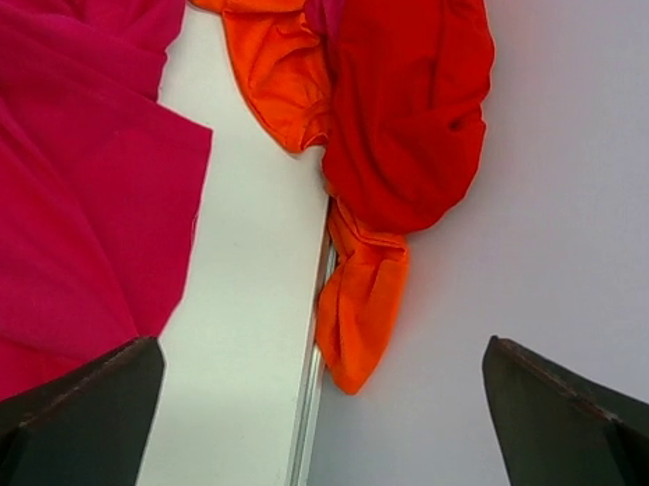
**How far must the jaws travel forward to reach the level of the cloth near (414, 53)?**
33.6 cm or so.

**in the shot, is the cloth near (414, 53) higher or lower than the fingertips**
In the shot, the cloth near (414, 53) appears higher than the fingertips.

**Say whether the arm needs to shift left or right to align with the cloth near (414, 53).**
It's right for the cloth near (414, 53).

